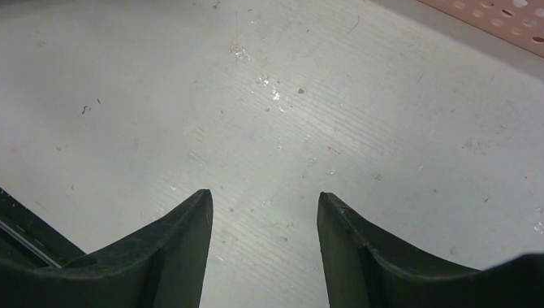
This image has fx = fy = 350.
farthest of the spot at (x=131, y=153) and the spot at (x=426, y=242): The spot at (x=131, y=153)
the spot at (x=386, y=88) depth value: 28.4 centimeters
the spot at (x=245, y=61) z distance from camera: 30.4 centimeters
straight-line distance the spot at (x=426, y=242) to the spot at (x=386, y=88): 12.4 centimeters
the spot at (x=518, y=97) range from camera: 26.8 centimeters
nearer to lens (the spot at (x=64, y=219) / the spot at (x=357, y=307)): The spot at (x=357, y=307)
